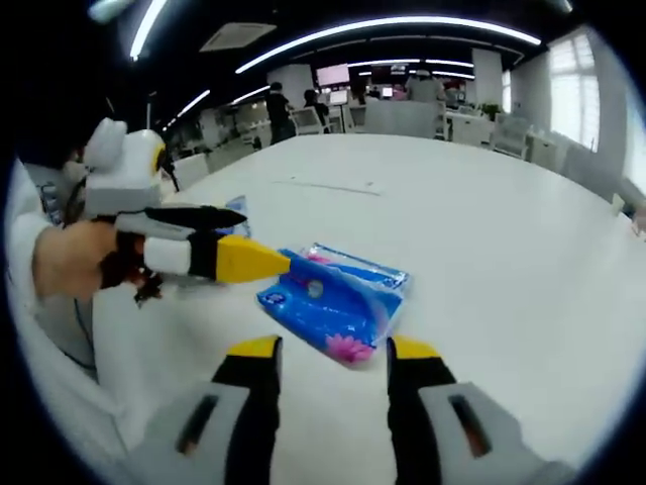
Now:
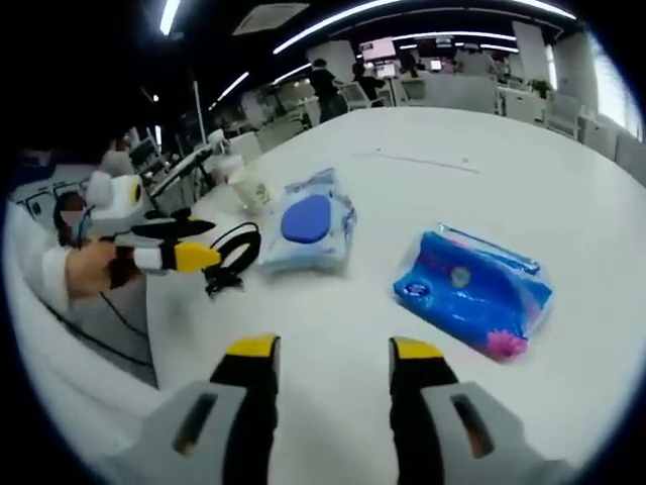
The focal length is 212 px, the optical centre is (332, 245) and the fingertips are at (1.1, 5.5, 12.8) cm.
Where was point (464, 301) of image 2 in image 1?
[313, 309]
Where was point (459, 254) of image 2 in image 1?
[313, 269]
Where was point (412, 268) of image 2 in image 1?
[277, 281]
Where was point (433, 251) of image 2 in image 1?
[292, 266]
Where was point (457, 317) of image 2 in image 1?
[302, 322]
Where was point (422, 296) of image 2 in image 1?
[276, 303]
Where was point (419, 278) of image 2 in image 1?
[281, 289]
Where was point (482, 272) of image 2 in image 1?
[334, 284]
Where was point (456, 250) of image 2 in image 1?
[311, 266]
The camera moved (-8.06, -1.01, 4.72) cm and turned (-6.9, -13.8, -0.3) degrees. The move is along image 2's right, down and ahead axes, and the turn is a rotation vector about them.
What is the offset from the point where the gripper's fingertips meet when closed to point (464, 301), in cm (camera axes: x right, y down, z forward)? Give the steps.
Match in image 1: (313, 309)
Lens distortion: too large to triangulate
Depth: about 14.6 cm
Right of the camera: about 10.9 cm
Down from the camera: about 4.6 cm
Offset = (right, down, depth) - fingertips = (10.9, 4.6, 14.6) - (1.1, 5.5, 12.8) = (9.8, -0.9, 1.8) cm
Between the fingers? no
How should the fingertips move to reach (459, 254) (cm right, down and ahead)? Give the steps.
Match in image 1: (313, 269)
Lens distortion: too large to triangulate
Depth: about 16.4 cm
Right of the camera: about 11.3 cm
Down from the camera: about 0.8 cm
Offset = (right, down, depth) - fingertips = (11.3, 0.8, 16.4) - (1.1, 5.5, 12.8) = (10.2, -4.7, 3.6) cm
Between the fingers? no
